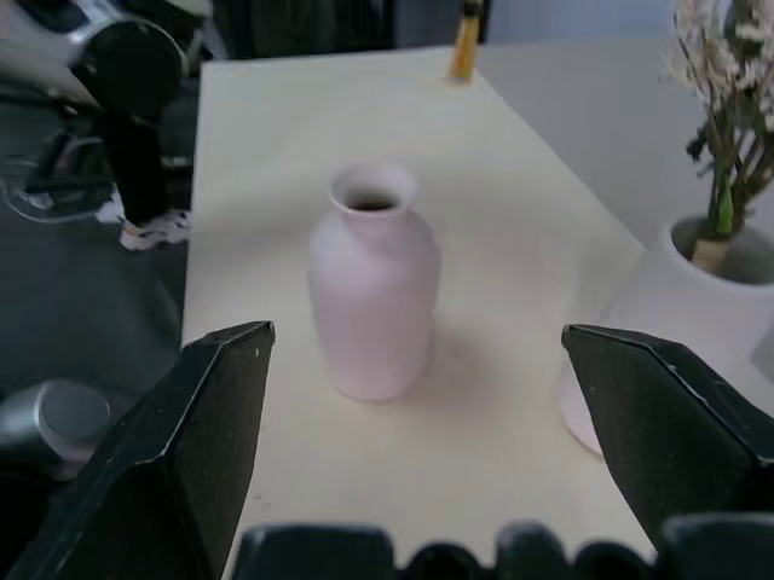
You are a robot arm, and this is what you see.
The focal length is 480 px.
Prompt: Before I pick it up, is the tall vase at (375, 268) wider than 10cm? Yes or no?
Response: no

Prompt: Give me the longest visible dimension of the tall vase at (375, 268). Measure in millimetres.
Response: roughly 142mm

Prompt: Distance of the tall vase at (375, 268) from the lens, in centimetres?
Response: roughly 23.3cm

